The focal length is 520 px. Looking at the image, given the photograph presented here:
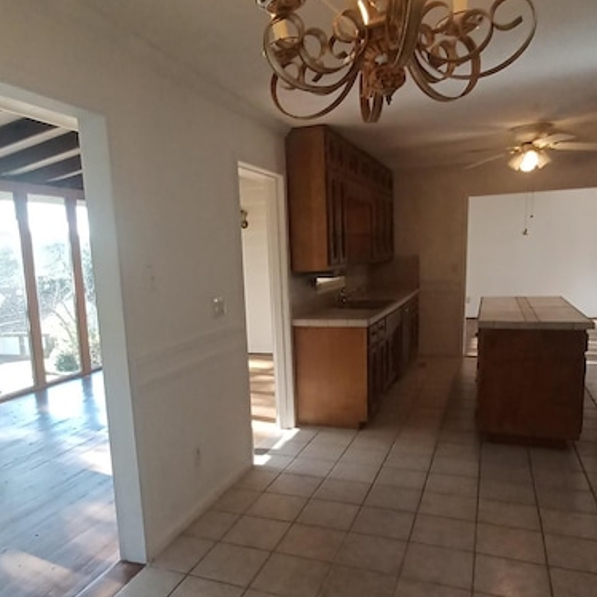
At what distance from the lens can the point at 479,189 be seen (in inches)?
259

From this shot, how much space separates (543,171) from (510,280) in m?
3.54

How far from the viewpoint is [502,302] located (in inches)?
184

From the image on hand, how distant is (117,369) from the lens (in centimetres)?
232

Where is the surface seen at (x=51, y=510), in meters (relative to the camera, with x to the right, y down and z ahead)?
(-1.49, 1.28, 2.93)

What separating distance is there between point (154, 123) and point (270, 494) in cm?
218

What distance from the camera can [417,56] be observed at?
4.87 feet

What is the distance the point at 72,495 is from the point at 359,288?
424cm

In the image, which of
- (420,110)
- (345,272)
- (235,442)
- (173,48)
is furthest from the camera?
(345,272)

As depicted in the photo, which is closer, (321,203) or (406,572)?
(406,572)

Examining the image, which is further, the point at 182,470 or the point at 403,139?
the point at 403,139

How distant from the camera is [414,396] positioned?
5138 millimetres

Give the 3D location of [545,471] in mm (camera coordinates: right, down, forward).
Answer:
(1582, 1132, 3339)

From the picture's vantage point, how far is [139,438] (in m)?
2.38

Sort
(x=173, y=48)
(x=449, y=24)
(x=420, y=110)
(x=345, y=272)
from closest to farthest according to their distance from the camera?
(x=449, y=24) → (x=173, y=48) → (x=420, y=110) → (x=345, y=272)

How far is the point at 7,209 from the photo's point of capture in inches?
228

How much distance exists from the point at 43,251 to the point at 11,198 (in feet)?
2.32

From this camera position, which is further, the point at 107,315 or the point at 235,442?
the point at 235,442

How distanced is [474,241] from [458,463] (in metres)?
6.73

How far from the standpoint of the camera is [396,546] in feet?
8.13

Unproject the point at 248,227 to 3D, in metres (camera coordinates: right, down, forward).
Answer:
(-0.75, -0.99, 7.60)

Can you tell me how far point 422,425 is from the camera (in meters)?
4.29

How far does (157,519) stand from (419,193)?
17.7 ft
